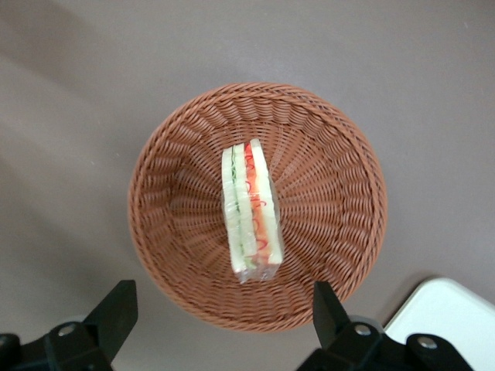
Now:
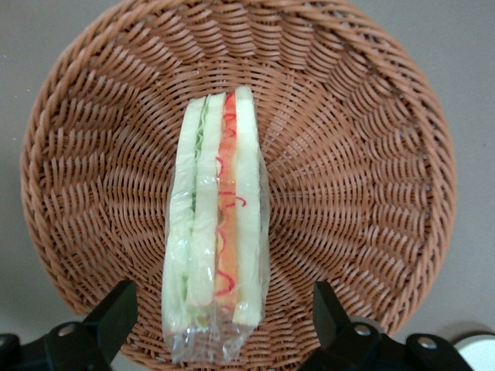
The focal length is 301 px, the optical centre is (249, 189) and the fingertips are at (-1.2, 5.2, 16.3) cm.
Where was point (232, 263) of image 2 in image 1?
[264, 233]
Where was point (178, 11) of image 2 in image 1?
[215, 104]
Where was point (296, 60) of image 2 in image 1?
[283, 119]
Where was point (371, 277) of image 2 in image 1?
[348, 245]
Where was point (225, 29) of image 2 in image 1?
[240, 108]
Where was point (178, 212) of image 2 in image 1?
[231, 212]
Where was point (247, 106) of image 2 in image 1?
[258, 150]
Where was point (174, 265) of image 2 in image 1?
[234, 238]
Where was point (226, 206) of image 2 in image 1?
[255, 207]
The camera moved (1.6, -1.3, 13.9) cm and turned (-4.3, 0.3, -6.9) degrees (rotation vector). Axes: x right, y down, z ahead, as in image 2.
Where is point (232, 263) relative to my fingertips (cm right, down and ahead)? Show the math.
Same point in image 1: (264, 233)
Lens distortion: small
Corrected for the turn = (264, 233) rotated by (4.3, -0.3, 6.9) degrees = (258, 212)
Disparity in y = 212 - 263 = -51 px
Pixels from centre = 212 - 189 = 23 px
Depth = (focal length * move down - pixels from centre * move ahead) / disparity = (301 * (-1.3) - 23 * 13.9) / (-51) = (-391.3 - 319.7) / (-51) = -711 / (-51) = 13.9 cm
Right of the camera = (x - centre x) * depth / focal length = (232 - 249) * 13.9 / 301 = -0.8 cm
Down from the camera = (y - centre y) * depth / focal length = (263 - 189) * 13.9 / 301 = 3.4 cm
From the fingertips = (right, down, depth) - fingertips = (-0.8, 3.4, 13.9) - (-1.2, 5.2, 16.3) = (0.4, -1.8, -2.4) cm
Between the fingers? no
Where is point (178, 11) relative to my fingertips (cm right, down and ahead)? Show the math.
Same point in image 1: (215, 104)
Lens distortion: small
Corrected for the turn = (215, 104) rotated by (4.3, -0.3, 6.9) degrees = (225, 75)
Disparity in y = 75 - 11 = 64 px
Pixels from centre = 75 - 189 = -114 px
Depth = (focal length * move down - pixels from centre * move ahead) / disparity = (301 * (-1.3) - (-114) * 13.9) / 64 = (-391.3 - (-1584.6)) / 64 = 1193.3 / 64 = 18.6 cm
Right of the camera ≈ -4.5 cm
Down from the camera ≈ -11.1 cm
From the fingertips = (right, down, depth) - fingertips = (-4.5, -11.1, 18.6) - (-1.2, 5.2, 16.3) = (-3.3, -16.3, 2.3) cm
Between the fingers? no
